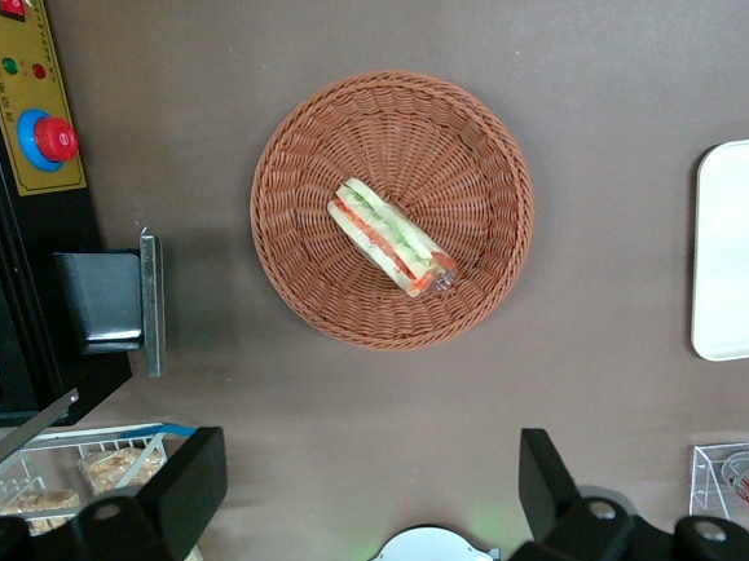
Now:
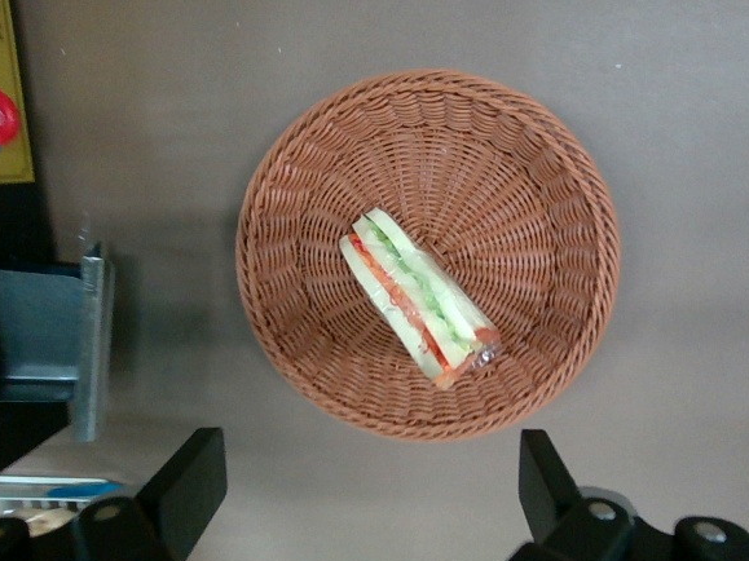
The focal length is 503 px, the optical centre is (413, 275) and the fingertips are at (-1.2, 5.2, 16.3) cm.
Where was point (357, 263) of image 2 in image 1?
[342, 218]
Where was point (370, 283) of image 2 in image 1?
[353, 232]
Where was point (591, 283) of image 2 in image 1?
[515, 215]
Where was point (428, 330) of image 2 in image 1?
[399, 256]
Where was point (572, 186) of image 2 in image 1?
[492, 145]
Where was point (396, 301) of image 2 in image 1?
[374, 241]
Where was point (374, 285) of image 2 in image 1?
[356, 232]
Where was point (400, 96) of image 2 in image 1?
[359, 92]
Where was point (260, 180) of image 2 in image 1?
[264, 165]
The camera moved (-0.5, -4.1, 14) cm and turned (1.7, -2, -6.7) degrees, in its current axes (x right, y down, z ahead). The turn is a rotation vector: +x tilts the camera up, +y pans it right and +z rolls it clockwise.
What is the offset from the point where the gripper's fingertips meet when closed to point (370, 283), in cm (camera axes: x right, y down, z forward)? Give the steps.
Same point in image 1: (353, 232)
Lens distortion: small
Corrected for the turn = (353, 232) rotated by (-1.7, 2, 6.7) degrees = (375, 241)
Shift in y = 241 - 283 = -42 px
Pixels from centre = 241 - 275 = -34 px
Depth = (focal length * move down - pixels from centre * move ahead) / shift = (503 * (-4.1) - (-34) * 14) / (-42) = (-2062.3 - (-476)) / (-42) = -1586.3 / (-42) = 37.8 cm
Right of the camera = (x - centre x) * depth / focal length = (370 - 413) * 37.8 / 503 = -3.2 cm
Down from the camera = (y - centre y) * depth / focal length = (283 - 275) * 37.8 / 503 = 0.6 cm
From the fingertips = (right, down, depth) - fingertips = (-3.2, 0.6, 37.8) - (-1.2, 5.2, 16.3) = (-2.0, -4.6, 21.5) cm
Between the fingers? no
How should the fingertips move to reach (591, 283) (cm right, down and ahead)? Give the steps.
Same point in image 1: (515, 215)
Lens distortion: small
Corrected for the turn = (515, 215) rotated by (-1.7, 2, 6.7) degrees = (539, 243)
Shift in x = 539 - 591 = -52 px
Pixels from centre = 539 - 413 = 126 px
Depth = (focal length * move right - pixels from centre * move ahead) / shift = (503 * (-0.5) - 126 * 14) / (-52) = (-251.5 - 1764) / (-52) = -2015.5 / (-52) = 38.8 cm
Right of the camera = (x - centre x) * depth / focal length = (591 - 413) * 38.8 / 503 = 13.7 cm
Down from the camera = (y - centre y) * depth / focal length = (283 - 275) * 38.8 / 503 = 0.6 cm
From the fingertips = (right, down, depth) - fingertips = (13.7, 0.6, 38.8) - (-1.2, 5.2, 16.3) = (14.9, -4.6, 22.5) cm
Between the fingers? no
